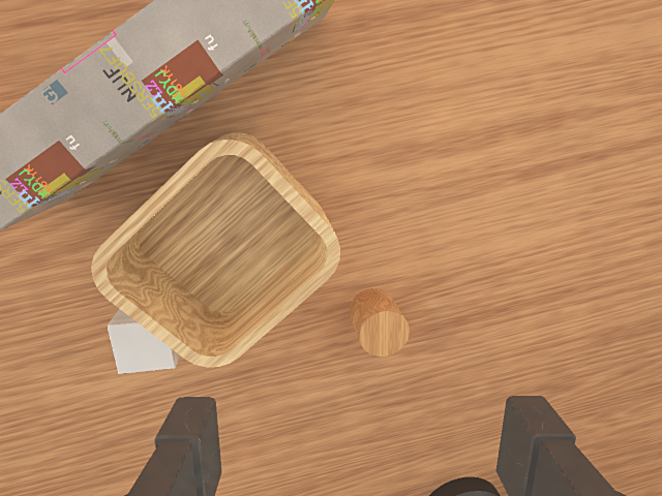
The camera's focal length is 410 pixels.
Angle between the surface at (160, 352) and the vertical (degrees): 90
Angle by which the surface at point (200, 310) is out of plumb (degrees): 0
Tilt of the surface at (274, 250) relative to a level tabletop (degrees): 0
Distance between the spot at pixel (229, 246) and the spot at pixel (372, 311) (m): 0.119
